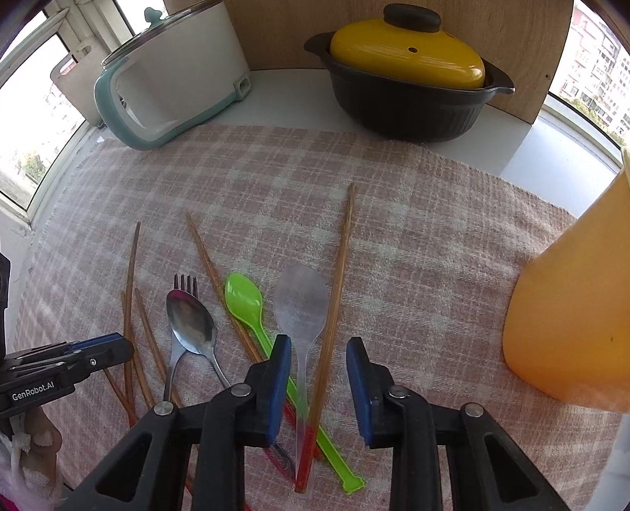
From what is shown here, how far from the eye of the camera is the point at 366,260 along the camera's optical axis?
0.569 ft

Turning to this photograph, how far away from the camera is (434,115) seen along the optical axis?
0.164 meters

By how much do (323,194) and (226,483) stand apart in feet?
0.628

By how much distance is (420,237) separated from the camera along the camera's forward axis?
0.174m

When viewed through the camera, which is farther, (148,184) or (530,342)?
(148,184)

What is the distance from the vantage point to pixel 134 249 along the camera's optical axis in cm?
21.0

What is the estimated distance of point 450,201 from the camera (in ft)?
0.601

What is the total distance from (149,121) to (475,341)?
38.2cm

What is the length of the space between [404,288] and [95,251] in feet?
1.067

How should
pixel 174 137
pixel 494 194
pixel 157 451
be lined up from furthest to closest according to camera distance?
pixel 174 137 → pixel 494 194 → pixel 157 451

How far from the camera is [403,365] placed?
0.472 feet

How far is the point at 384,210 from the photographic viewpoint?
186 millimetres

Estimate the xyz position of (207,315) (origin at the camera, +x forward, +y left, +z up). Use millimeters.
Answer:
(167, 76, -41)

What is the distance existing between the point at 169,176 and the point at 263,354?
0.214 metres

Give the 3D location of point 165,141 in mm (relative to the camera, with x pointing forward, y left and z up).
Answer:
(262, 187, 148)

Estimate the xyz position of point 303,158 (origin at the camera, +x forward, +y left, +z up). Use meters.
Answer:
(0.218, 0.010, 0.087)

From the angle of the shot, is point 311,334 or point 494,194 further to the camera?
point 494,194

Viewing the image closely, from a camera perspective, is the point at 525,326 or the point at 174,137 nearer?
the point at 525,326

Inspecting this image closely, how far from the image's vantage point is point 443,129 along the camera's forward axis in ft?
0.597

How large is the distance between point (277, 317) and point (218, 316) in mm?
45

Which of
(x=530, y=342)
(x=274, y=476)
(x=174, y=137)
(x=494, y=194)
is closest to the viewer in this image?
(x=530, y=342)

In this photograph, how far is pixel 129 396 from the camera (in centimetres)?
15.3

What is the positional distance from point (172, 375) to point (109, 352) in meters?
0.054
